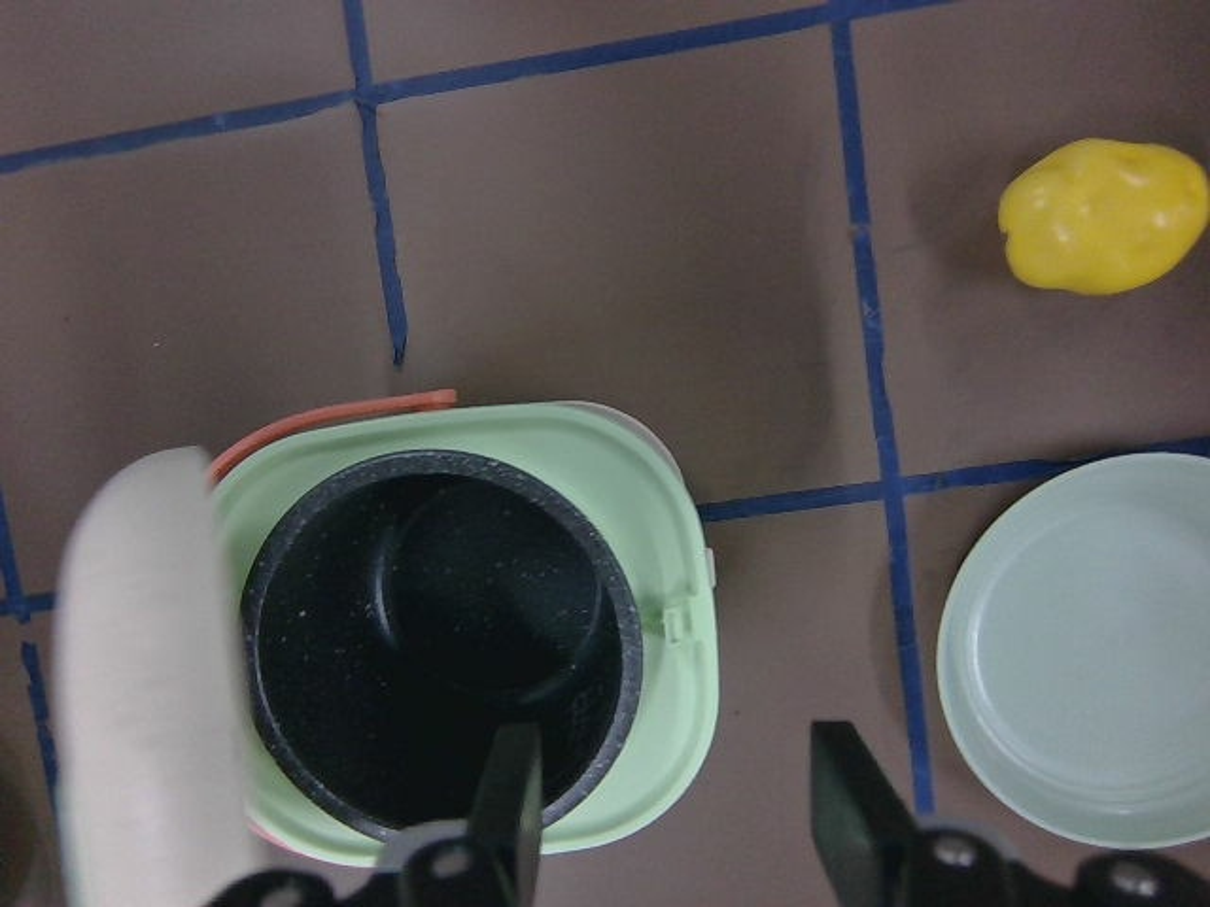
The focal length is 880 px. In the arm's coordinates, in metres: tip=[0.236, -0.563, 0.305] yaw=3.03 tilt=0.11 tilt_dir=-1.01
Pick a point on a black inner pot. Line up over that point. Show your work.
Black inner pot: at (445, 633)
Going straight down, the gripper lands at: (673, 620)
Gap right in the image ≈ -0.110 m
Gap up in the image ≈ -0.033 m
Image right, in the arm's axes = (cos(yaw), sin(yaw)) = (cos(3.03), sin(3.03)) = (-0.994, 0.111)
Image up, in the arm's axes = (-sin(yaw), cos(yaw)) = (-0.111, -0.994)
Move = gap right * image right + gap up * image up = -0.110 * (-0.994, 0.111) + (-0.033) * (-0.111, -0.994) = (0.113, 0.021) m
Goal = tip + move = (0.236, -0.563) + (0.113, 0.021) = (0.349, -0.542) m
Length of the move = sqrt(0.113^2 + 0.021^2) = 0.115 m
Lined up before moving (within 0.02 m)? 0.115 >= 0.02, so no
